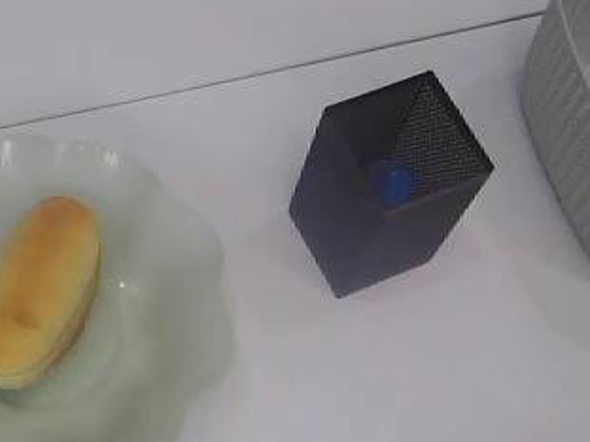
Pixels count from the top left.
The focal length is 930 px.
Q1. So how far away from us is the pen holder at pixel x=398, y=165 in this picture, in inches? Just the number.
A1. 22.7

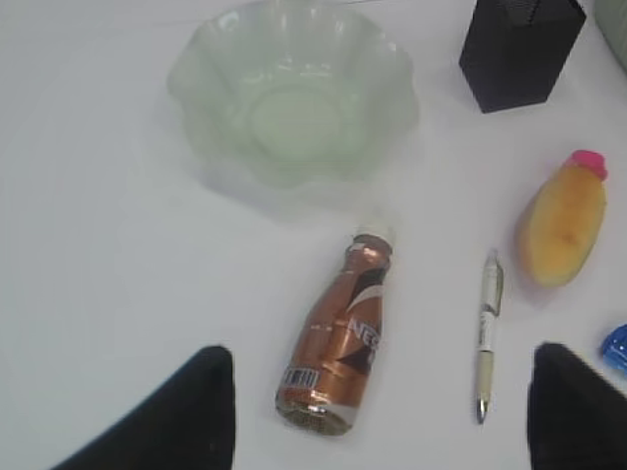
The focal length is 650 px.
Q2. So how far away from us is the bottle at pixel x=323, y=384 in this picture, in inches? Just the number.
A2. 17.2

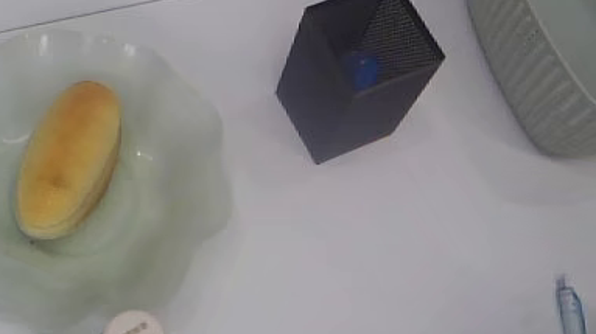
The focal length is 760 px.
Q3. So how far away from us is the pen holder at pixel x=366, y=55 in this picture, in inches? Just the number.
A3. 22.6

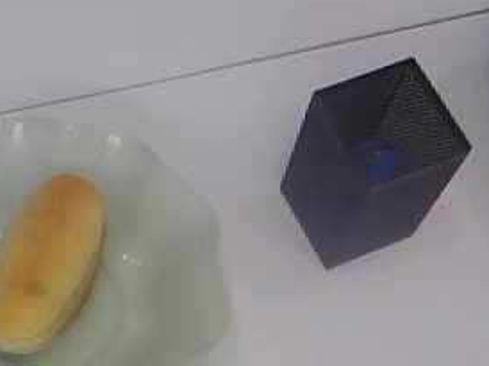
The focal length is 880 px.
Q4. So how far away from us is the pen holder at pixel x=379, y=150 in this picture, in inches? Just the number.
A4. 22.9

